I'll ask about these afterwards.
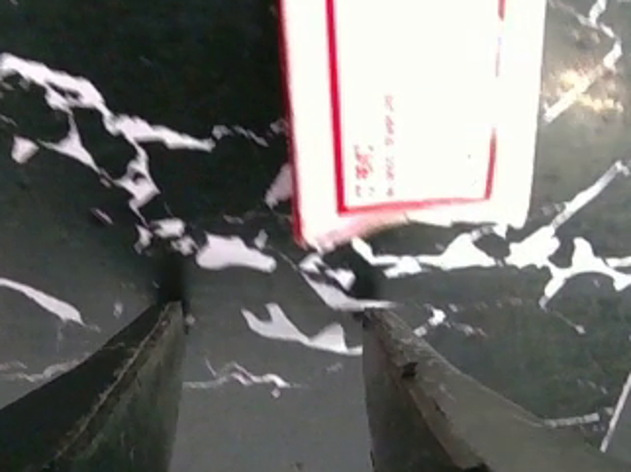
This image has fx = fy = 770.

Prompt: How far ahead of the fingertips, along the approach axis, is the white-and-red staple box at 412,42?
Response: 0.5 inches

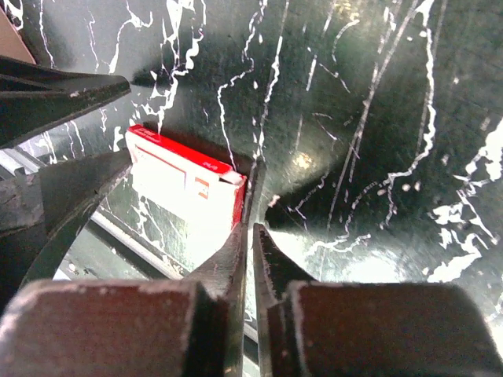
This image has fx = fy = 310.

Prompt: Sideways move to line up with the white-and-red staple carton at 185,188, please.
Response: 1.4 inches left

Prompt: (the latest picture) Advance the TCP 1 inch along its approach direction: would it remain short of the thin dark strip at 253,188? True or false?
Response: false

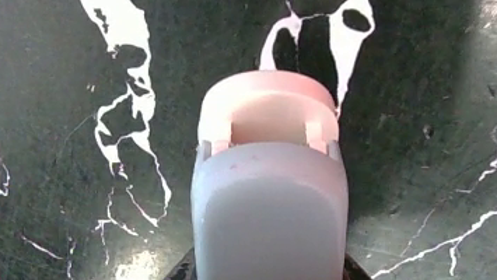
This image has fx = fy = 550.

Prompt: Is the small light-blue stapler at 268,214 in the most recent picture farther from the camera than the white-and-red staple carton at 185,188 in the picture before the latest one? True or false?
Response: false

